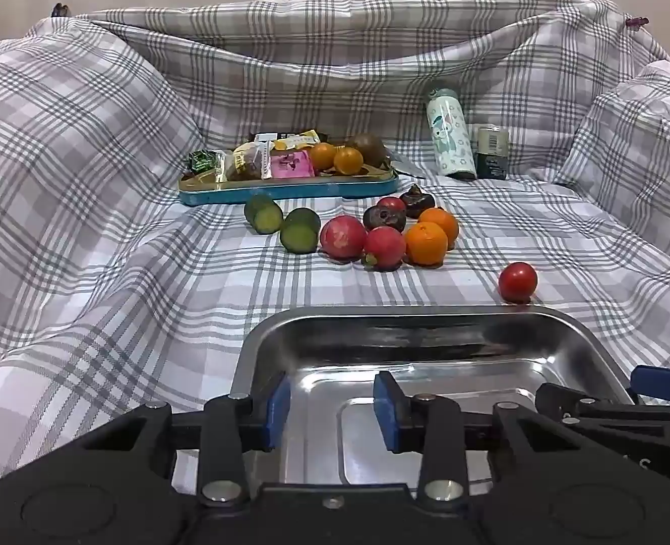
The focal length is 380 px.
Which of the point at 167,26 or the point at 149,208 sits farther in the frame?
the point at 167,26

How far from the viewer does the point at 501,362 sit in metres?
0.26

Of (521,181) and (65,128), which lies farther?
(521,181)

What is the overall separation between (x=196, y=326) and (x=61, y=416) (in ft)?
0.49

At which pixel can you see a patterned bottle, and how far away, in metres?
(451, 134), 0.580 metres

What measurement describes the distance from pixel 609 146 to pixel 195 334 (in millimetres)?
643

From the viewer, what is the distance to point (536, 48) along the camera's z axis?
51.4 centimetres

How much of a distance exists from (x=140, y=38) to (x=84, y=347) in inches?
25.05

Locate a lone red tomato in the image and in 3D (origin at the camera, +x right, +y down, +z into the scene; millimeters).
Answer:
(517, 281), at (150, 6, 285)

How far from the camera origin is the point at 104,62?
459mm

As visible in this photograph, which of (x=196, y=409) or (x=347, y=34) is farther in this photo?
(x=347, y=34)

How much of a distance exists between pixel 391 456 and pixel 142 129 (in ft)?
1.80

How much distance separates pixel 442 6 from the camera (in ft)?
1.69

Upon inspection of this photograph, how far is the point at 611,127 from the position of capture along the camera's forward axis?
0.46m

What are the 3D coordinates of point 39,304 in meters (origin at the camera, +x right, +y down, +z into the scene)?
(-0.304, 0.028, 0.298)

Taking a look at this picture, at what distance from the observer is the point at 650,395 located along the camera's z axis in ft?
0.55

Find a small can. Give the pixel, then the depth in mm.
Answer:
[493,152], 587 mm

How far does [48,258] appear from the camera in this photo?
0.32 meters

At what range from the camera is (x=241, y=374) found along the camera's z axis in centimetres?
21.1

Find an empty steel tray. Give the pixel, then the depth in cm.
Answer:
[396, 312], 26.4 cm

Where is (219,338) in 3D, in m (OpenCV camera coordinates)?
(-0.082, 0.047, 0.256)

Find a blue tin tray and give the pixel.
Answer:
[290,191]
